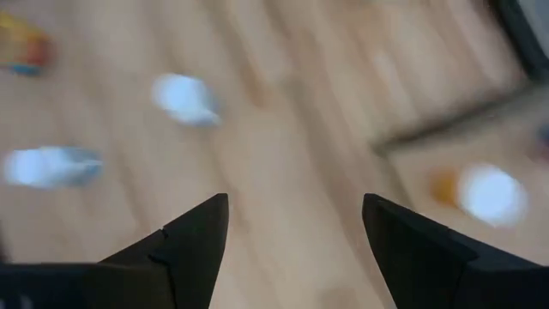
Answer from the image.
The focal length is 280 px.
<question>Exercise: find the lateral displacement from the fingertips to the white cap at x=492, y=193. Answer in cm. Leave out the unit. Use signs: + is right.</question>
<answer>17.3</answer>
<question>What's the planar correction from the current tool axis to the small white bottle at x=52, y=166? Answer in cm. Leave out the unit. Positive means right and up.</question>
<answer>-25.9, -6.4</answer>
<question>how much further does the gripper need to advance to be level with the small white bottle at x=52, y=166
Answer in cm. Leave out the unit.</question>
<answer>19.0</answer>
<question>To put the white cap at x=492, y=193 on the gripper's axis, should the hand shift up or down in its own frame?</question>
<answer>down</answer>
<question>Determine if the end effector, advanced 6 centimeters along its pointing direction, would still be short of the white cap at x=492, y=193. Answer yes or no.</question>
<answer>yes</answer>
